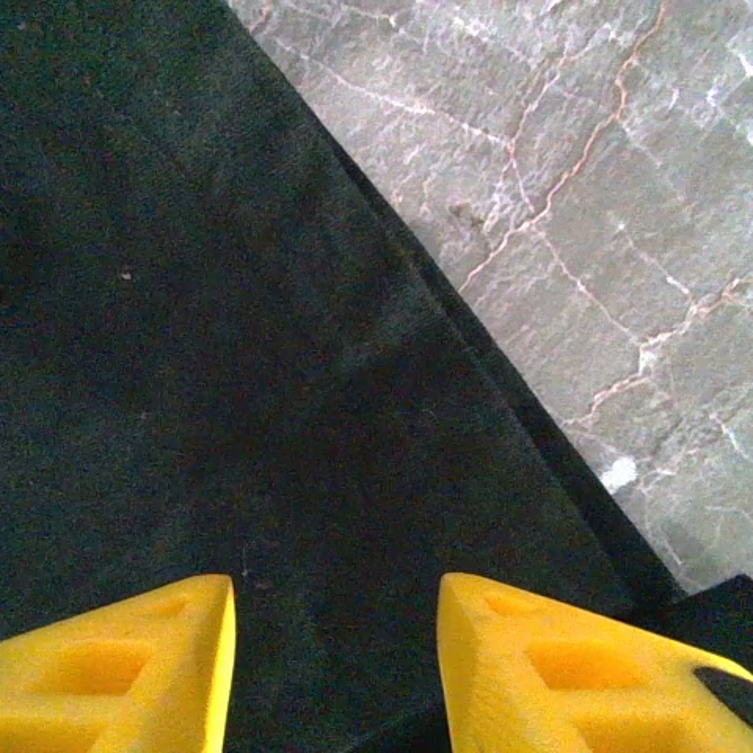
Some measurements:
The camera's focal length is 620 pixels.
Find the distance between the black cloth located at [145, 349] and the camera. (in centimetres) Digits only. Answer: 10.0
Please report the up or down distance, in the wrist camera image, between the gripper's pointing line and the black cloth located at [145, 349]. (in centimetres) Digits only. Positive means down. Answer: -3.2
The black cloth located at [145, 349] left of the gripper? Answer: Yes.
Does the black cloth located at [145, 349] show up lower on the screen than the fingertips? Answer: No.
